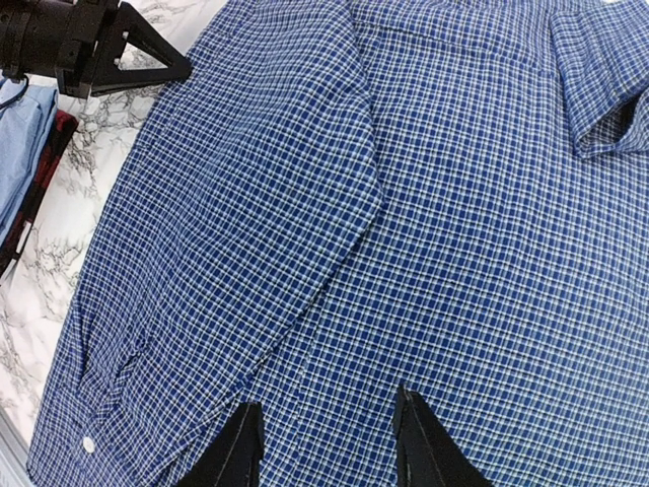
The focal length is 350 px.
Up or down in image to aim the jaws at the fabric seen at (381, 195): Up
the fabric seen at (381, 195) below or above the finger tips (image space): Above
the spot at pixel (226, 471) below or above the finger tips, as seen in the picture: Below
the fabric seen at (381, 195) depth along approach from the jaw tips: 117 mm
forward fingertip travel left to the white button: 45 mm
